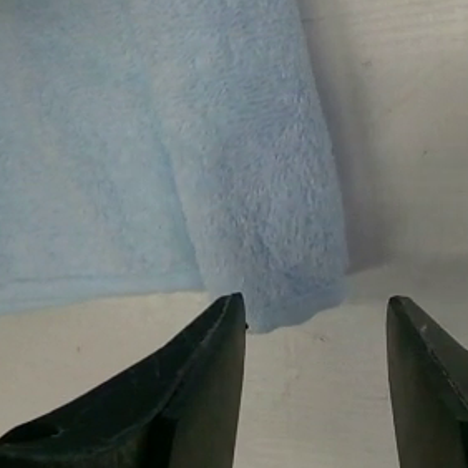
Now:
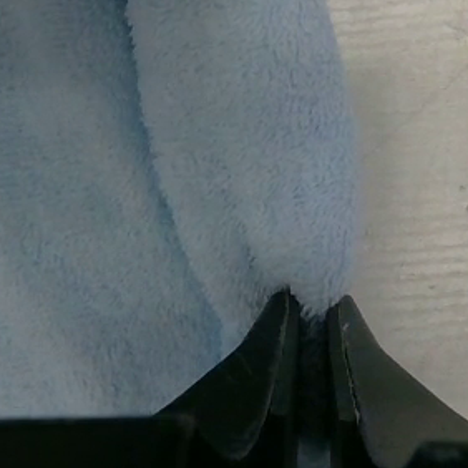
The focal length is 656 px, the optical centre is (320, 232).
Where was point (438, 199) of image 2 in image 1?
out of view
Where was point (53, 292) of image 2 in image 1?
[165, 190]
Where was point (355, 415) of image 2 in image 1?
on the gripper
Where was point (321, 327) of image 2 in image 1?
on the gripper
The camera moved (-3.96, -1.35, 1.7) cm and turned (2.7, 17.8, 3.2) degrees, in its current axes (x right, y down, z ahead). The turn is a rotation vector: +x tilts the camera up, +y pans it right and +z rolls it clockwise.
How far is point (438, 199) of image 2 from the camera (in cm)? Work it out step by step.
Match in image 1: out of view, so can't triangulate
Depth by eye ~ 16.1 cm
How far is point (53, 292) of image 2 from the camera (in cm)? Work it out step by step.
Match in image 1: (165, 190)
Lens distortion: small
Corrected for the turn = (165, 190) rotated by (-2.7, -17.8, -3.2) degrees = (-77, 234)
Disparity in x = -77 - 53 = -130 px
Pixels from centre = -77 - 320 = -397 px
Depth = (focal length * move right - pixels from centre * move ahead) / disparity = (656 * (-3.96) - (-397) * 1.7) / (-130) = (-2597.76 - (-674.9)) / (-130) = -1922.86 / (-130) = 14.8 cm
